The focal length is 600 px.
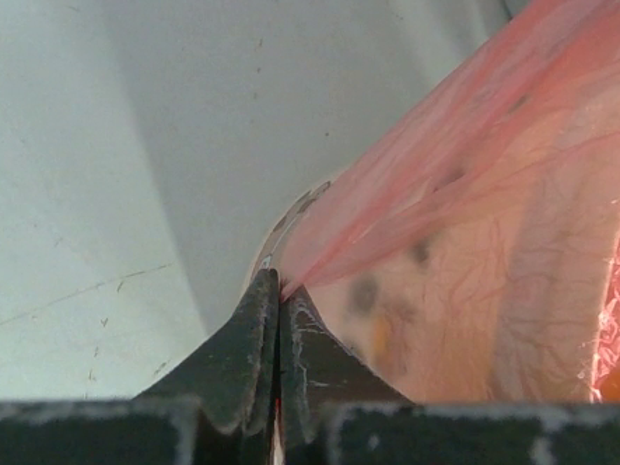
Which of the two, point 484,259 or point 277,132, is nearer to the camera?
point 484,259

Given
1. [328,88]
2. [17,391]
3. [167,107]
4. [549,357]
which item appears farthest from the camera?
[328,88]

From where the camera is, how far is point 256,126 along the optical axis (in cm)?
33.9

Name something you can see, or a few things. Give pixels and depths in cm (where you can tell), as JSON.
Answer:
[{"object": "red film", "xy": [475, 146]}, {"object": "bin wall", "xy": [475, 301], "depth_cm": 12.9}]

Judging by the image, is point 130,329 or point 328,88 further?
point 328,88

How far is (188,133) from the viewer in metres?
0.322

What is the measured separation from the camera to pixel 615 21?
0.143 meters

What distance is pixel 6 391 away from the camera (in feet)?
0.924

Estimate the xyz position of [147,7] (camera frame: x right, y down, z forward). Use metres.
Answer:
(-0.087, -0.121, 0.316)

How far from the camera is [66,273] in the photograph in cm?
29.4

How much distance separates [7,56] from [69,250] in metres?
0.100

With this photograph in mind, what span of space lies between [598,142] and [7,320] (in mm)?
265

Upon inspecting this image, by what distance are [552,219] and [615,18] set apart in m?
0.058

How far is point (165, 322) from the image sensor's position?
314mm

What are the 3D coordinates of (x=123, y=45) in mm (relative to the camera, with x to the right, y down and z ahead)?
(-98, -98, 310)

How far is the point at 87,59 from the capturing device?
30.2cm

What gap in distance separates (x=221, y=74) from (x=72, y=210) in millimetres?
110

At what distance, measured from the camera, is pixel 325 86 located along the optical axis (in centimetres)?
35.8
